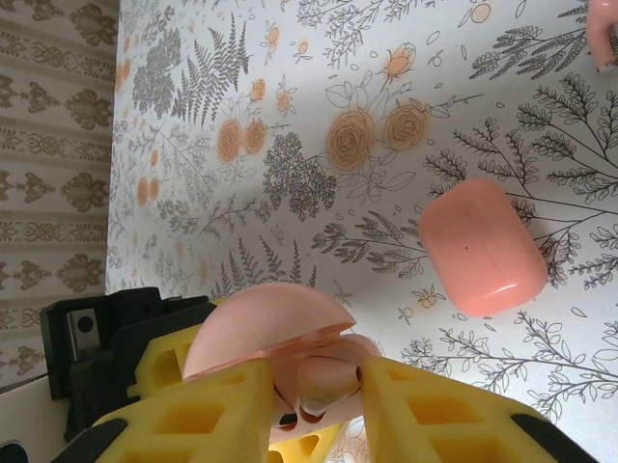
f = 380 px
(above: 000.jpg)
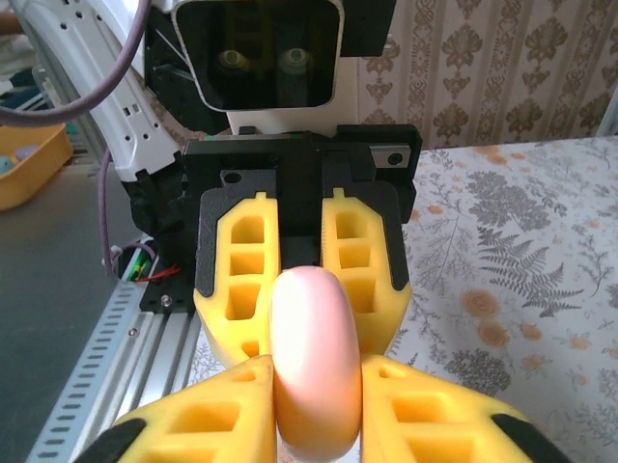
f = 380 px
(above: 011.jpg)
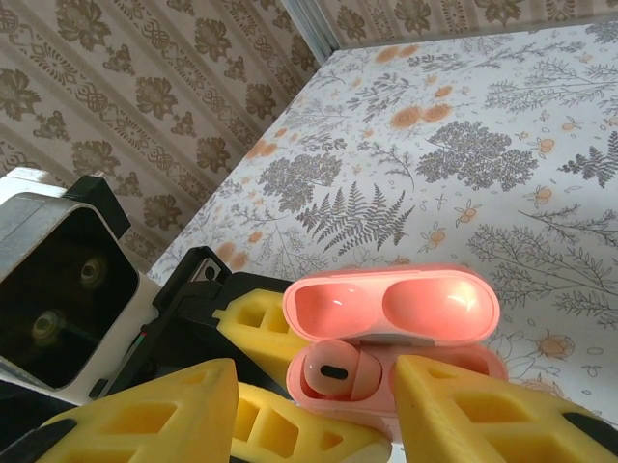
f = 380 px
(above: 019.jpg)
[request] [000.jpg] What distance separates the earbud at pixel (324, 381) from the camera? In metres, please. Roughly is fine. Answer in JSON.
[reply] {"estimate_m": 0.09}
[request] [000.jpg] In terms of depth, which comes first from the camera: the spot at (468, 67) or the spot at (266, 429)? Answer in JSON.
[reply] {"estimate": "spot at (266, 429)"}
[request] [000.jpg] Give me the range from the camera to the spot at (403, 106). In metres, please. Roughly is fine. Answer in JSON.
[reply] {"estimate_m": 0.22}
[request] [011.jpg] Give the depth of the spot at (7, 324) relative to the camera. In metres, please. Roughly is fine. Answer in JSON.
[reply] {"estimate_m": 0.46}
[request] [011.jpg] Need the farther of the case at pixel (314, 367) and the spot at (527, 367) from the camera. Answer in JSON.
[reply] {"estimate": "spot at (527, 367)"}
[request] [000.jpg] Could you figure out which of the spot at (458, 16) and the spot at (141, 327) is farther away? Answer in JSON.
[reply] {"estimate": "spot at (458, 16)"}
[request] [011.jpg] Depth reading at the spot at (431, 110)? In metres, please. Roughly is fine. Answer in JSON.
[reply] {"estimate_m": 0.72}
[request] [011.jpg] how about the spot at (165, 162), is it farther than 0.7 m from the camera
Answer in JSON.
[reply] {"estimate": false}
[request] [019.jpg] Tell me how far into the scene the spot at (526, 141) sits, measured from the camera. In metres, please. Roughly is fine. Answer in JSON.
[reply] {"estimate_m": 0.36}
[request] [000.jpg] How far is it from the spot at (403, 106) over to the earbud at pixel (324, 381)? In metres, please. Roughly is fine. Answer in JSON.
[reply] {"estimate_m": 0.17}
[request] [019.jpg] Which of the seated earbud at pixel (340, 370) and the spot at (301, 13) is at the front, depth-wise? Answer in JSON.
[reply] {"estimate": "seated earbud at pixel (340, 370)"}
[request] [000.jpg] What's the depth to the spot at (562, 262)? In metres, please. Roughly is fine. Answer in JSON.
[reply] {"estimate_m": 0.16}
